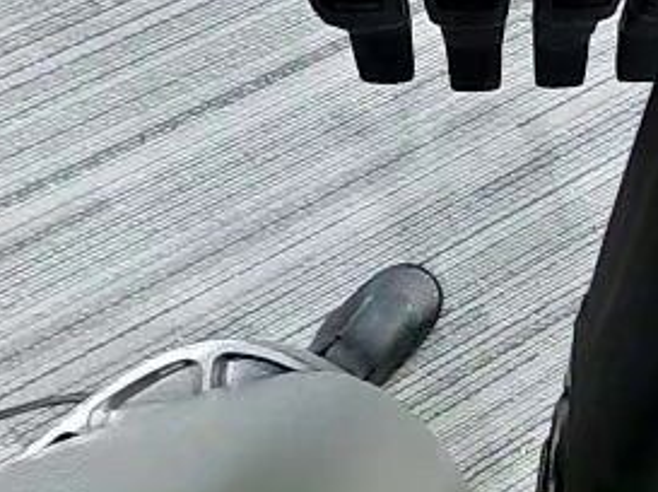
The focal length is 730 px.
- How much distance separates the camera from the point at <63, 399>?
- roughly 630 millimeters
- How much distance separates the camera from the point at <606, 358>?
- roughly 63 millimeters
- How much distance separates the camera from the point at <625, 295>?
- roughly 59 millimeters
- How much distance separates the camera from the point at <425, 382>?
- roughly 610 millimeters
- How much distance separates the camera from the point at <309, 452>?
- roughly 130 millimeters
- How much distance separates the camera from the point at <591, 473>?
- roughly 69 millimeters
